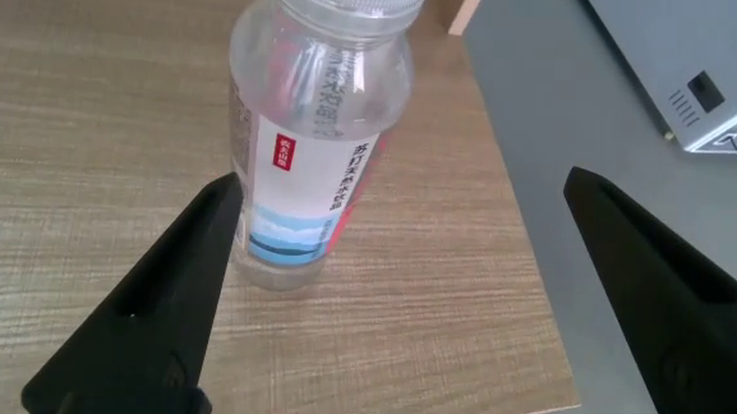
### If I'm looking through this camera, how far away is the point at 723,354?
~6.7 cm

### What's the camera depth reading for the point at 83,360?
~6.5 cm

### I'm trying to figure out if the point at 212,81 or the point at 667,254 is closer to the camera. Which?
the point at 667,254

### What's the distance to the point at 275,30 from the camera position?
~10.7 cm

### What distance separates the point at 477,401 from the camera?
~24.5 cm

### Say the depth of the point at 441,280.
~27.6 cm

